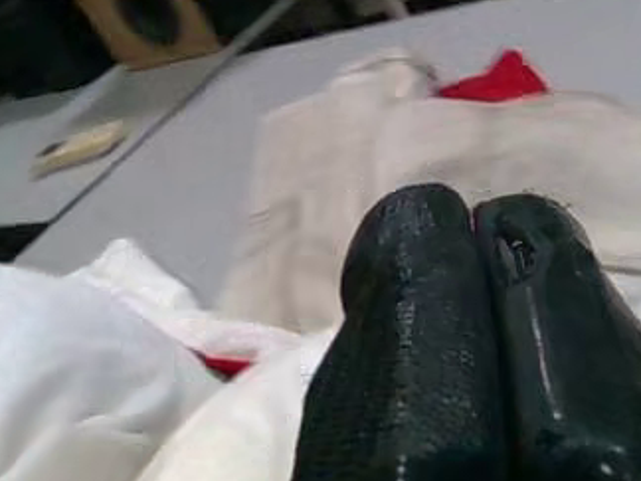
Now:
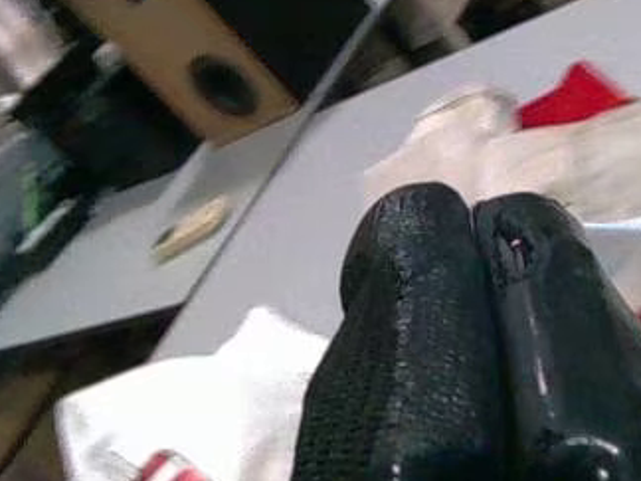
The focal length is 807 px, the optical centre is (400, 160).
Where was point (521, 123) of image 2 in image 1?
[436, 94]
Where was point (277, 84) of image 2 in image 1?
[205, 18]
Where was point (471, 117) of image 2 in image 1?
[390, 82]
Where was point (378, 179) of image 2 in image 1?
[278, 125]
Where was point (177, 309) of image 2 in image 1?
[42, 227]
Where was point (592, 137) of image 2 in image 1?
[506, 120]
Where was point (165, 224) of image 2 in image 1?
[53, 139]
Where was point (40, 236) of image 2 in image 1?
out of view
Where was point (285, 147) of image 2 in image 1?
[198, 84]
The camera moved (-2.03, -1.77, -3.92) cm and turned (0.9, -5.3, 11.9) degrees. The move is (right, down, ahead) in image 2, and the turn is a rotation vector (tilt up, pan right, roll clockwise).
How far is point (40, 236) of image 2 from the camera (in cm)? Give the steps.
In image 1: out of view, so can't triangulate
Depth by eye ≈ 141.4 cm
